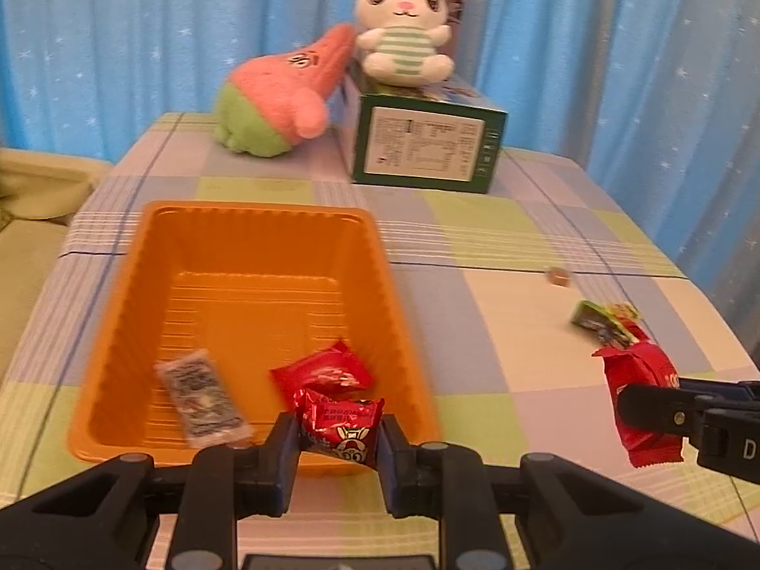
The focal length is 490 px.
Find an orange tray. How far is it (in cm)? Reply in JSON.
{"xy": [263, 286], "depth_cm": 45.7}
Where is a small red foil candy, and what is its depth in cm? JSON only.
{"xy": [336, 427], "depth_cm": 14.8}
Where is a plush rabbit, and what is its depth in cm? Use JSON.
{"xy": [401, 13], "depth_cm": 54.2}
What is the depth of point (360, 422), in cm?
14.7
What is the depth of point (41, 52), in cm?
96.8
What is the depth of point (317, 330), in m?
0.424
